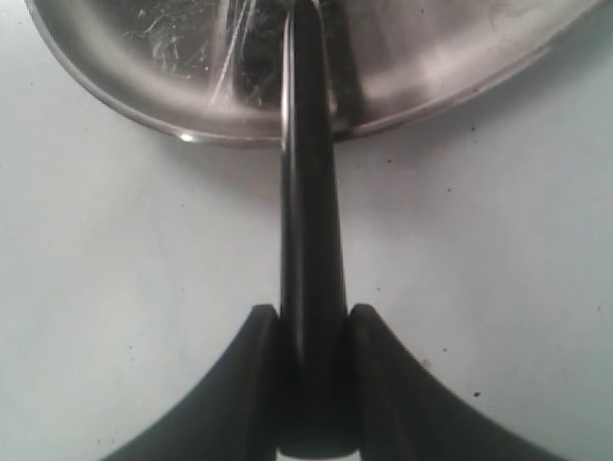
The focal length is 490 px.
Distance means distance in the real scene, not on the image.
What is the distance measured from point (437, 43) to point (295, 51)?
46 millimetres

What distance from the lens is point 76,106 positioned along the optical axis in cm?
19.0

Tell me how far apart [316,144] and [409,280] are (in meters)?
0.05

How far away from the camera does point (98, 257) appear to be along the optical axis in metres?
0.17

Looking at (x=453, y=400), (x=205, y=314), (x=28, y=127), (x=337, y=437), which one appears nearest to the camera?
(x=453, y=400)

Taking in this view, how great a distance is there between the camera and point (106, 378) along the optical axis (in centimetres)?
16.5

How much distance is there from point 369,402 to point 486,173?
0.268 ft

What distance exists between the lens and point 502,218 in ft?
0.45

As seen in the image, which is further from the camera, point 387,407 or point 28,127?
point 28,127

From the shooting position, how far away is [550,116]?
139 mm

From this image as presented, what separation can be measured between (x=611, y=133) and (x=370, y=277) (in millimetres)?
76

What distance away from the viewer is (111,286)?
0.561ft

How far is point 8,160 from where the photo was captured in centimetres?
19.6

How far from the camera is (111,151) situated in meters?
0.18

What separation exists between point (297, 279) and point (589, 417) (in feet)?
0.26

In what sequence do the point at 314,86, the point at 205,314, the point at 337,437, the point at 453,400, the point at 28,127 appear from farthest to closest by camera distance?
the point at 28,127, the point at 205,314, the point at 314,86, the point at 337,437, the point at 453,400

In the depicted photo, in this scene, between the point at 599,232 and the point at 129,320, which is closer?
the point at 599,232

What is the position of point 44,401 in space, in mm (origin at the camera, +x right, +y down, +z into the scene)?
(-89, 58, 171)

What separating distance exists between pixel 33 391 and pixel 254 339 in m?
0.12

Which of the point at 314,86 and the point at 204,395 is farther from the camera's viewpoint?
the point at 314,86

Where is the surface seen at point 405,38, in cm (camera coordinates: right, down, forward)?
(3.1, -5.9, 15.0)

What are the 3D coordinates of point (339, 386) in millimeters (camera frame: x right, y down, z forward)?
(7, 32, 102)

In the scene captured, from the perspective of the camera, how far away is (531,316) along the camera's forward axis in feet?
0.43
